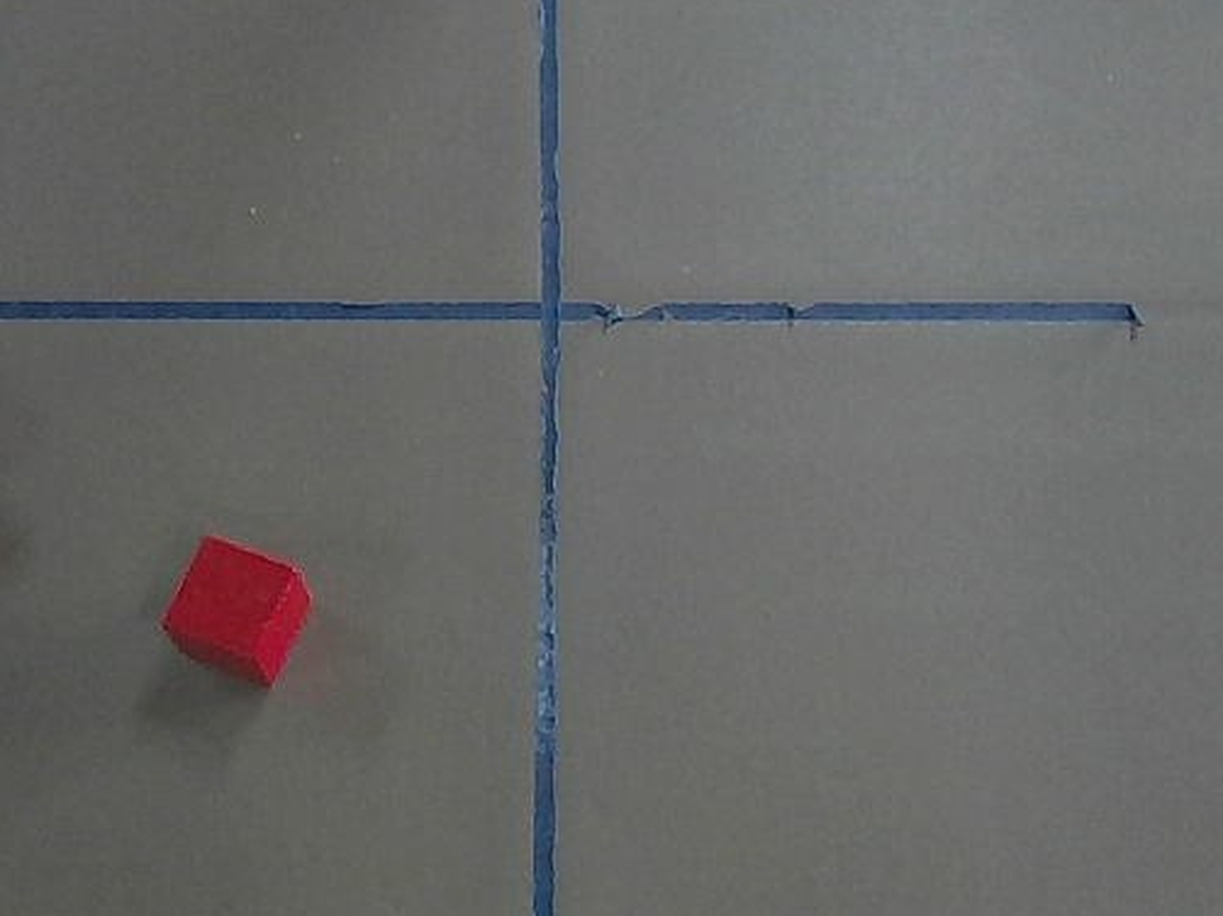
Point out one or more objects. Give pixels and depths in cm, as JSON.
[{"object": "red block", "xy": [237, 607], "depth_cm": 78.6}]
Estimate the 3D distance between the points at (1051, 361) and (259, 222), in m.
0.43
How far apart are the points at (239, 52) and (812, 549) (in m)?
0.42
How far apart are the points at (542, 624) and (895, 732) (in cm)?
17.8
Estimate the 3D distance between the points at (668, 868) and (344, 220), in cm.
38.4
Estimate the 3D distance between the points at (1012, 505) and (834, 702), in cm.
14.0
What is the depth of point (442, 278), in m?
0.90
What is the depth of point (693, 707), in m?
0.82
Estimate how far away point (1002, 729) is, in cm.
82.0
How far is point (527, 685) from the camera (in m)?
0.82
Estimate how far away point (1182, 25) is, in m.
0.97
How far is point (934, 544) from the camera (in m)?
0.85
